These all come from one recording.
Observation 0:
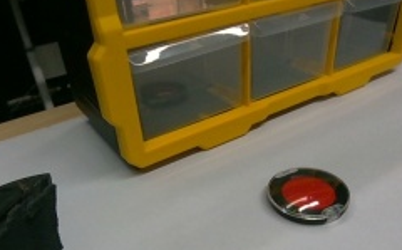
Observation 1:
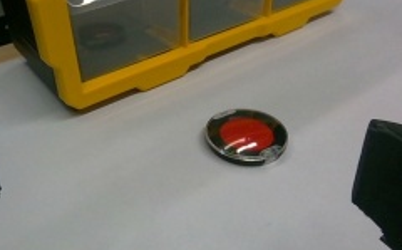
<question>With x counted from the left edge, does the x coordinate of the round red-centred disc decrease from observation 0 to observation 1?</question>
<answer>yes</answer>
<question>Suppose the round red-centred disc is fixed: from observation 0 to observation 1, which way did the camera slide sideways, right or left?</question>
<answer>right</answer>
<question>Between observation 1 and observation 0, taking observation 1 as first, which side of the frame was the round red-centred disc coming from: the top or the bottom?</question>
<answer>the top</answer>
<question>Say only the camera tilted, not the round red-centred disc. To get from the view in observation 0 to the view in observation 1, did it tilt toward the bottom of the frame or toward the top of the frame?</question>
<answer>toward the bottom of the frame</answer>
